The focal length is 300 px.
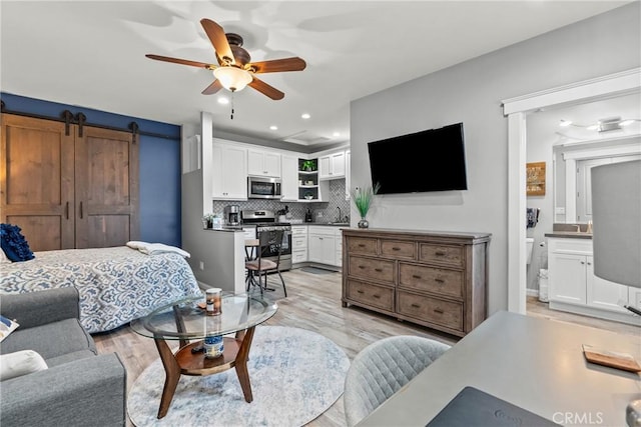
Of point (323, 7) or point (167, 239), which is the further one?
point (167, 239)

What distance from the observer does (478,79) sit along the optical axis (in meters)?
2.99

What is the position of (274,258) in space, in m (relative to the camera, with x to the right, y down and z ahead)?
(-0.84, 0.83, 5.48)

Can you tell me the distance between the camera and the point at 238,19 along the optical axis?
235cm

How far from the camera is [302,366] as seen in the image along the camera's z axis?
90.0 inches

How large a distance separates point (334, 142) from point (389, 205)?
3311 millimetres

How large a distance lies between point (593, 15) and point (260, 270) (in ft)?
13.6

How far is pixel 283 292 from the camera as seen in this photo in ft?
14.3

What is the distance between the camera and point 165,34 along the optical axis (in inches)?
100

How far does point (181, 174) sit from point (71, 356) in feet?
13.6

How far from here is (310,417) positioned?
174 centimetres

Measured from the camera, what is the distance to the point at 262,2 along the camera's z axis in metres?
2.15

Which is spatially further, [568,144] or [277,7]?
[568,144]

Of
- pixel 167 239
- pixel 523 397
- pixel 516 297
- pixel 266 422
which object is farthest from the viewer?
pixel 167 239

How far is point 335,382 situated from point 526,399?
1.61 metres

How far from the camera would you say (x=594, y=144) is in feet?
13.6

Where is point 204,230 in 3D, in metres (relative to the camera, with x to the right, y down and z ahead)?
(-1.79, 0.26, 4.61)

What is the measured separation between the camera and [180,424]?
167cm

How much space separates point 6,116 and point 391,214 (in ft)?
16.7

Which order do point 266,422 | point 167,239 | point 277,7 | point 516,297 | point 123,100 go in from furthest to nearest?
point 167,239, point 123,100, point 516,297, point 277,7, point 266,422

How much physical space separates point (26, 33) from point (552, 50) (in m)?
4.49

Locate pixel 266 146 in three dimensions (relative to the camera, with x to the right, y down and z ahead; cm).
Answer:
(-112, -141, 624)
